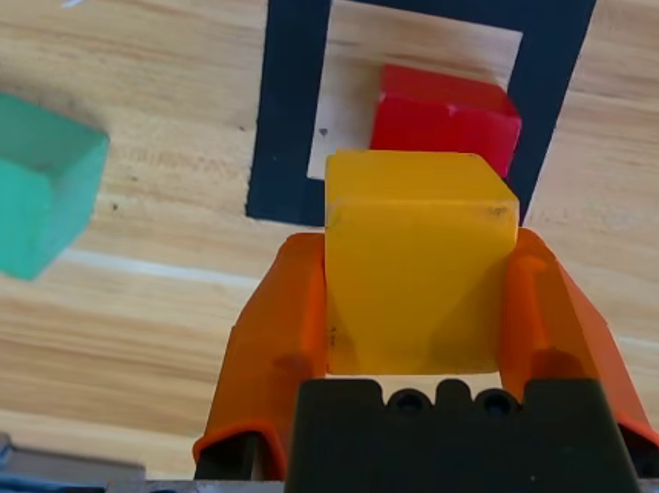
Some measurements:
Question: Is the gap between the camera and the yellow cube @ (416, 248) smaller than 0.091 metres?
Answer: no

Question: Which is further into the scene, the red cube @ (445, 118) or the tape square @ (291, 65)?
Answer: tape square

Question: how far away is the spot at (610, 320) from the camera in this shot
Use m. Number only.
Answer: 0.237

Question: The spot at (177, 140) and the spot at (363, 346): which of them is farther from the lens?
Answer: spot at (177, 140)

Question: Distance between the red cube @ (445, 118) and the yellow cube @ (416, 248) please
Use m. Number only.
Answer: 0.054

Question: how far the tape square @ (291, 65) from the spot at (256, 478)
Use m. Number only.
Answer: 0.144

